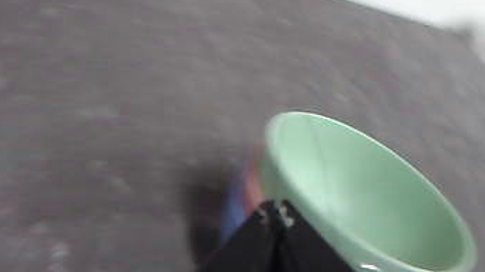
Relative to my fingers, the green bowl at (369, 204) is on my right.
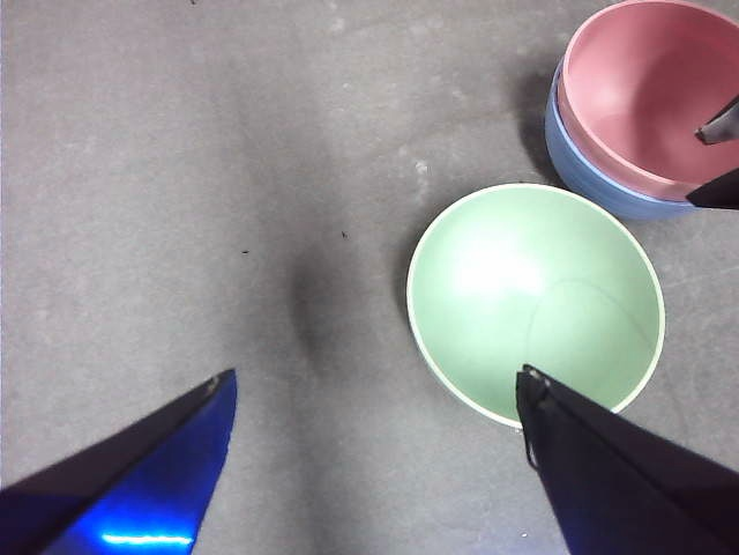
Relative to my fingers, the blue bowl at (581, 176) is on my right.
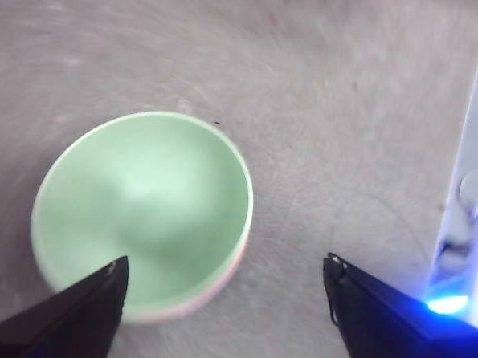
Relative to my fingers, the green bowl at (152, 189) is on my left.
